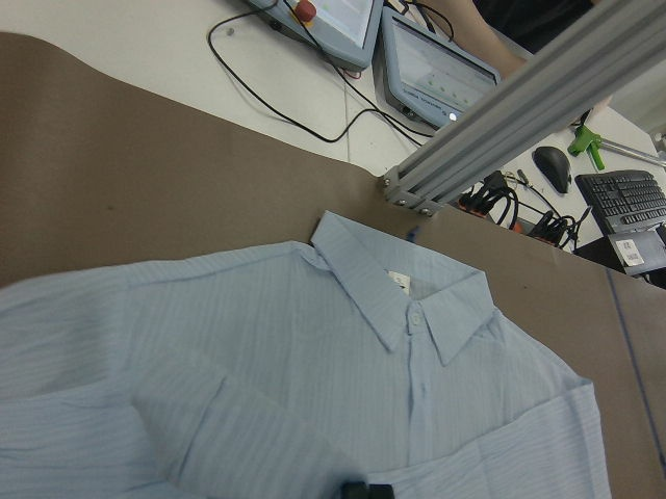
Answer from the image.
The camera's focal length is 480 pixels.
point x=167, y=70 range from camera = 553 mm
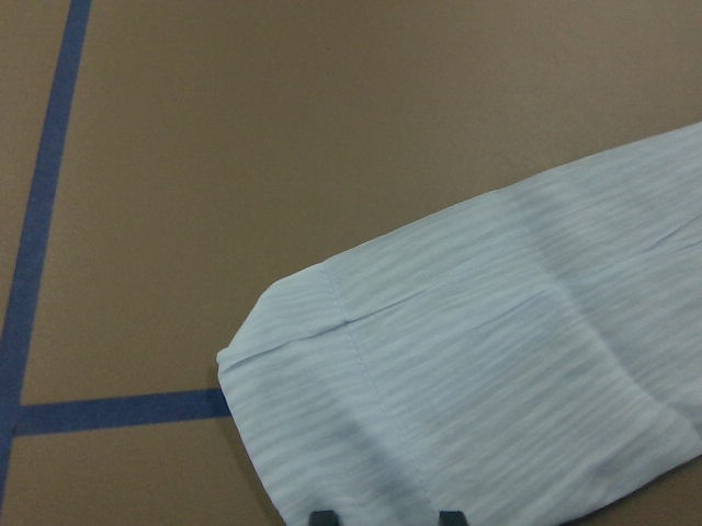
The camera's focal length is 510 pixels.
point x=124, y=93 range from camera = 233 mm
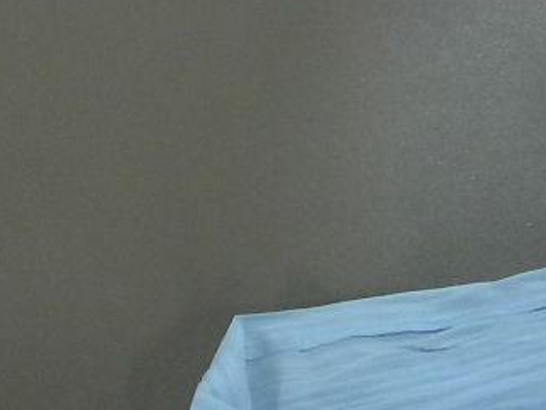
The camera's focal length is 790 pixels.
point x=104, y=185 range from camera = 263 mm
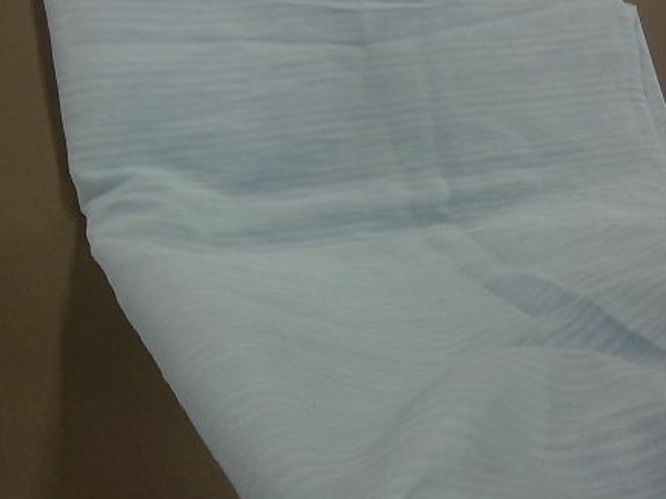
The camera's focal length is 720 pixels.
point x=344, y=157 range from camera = 312 mm
